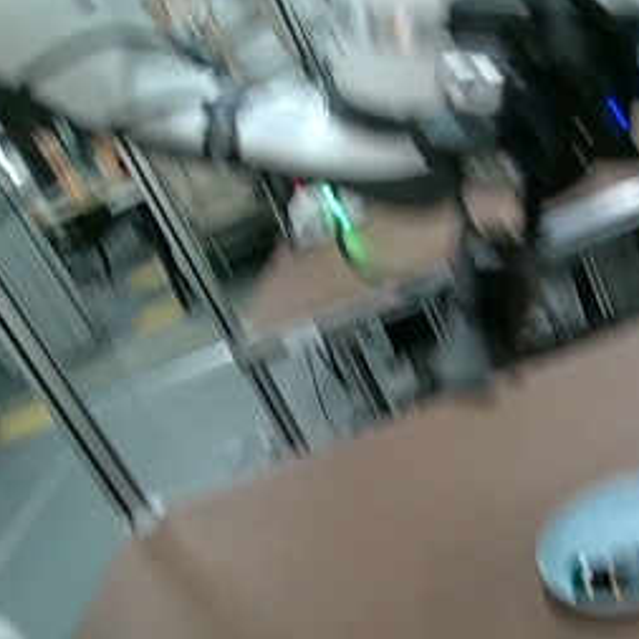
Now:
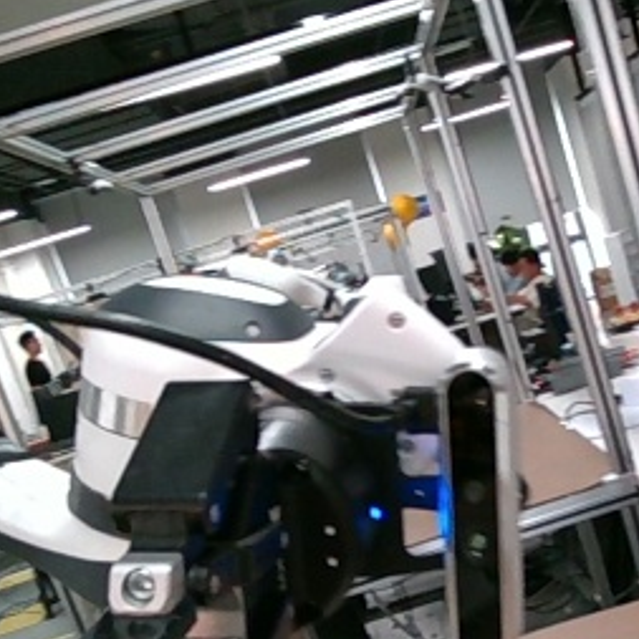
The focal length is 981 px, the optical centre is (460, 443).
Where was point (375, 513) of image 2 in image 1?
moved
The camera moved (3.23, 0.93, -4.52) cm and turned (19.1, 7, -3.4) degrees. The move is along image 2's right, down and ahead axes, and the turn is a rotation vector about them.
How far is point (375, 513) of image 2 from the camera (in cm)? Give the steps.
Match in image 1: it moved, so can't triangulate
Estimated depth ≈ 39.3 cm
